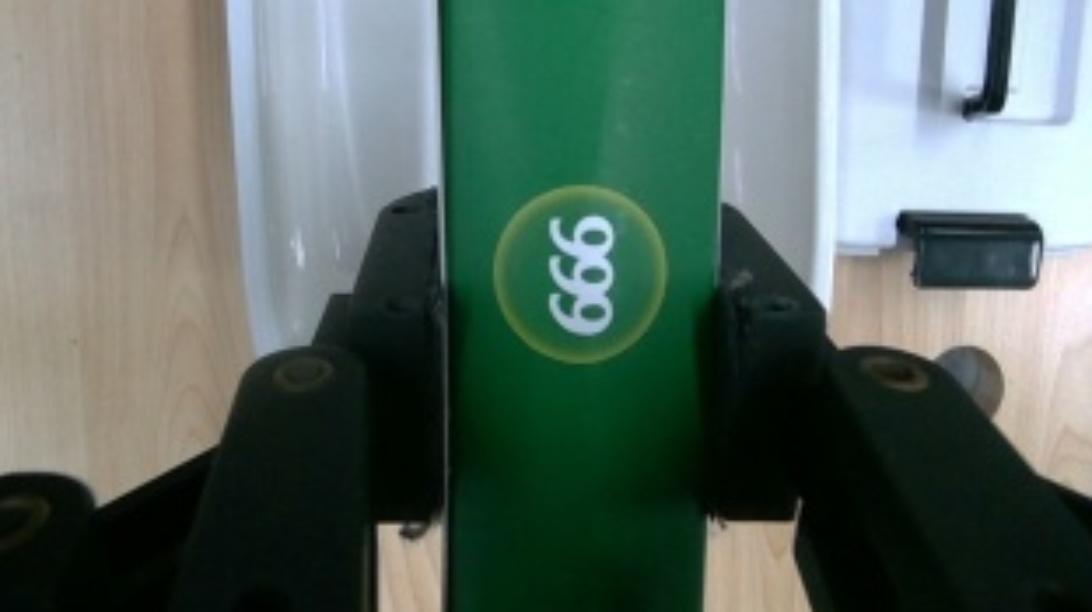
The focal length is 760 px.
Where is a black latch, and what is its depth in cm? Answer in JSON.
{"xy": [981, 250], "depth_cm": 34.4}
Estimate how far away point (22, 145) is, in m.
0.320
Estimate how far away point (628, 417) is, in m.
0.082
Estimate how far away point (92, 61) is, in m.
0.321
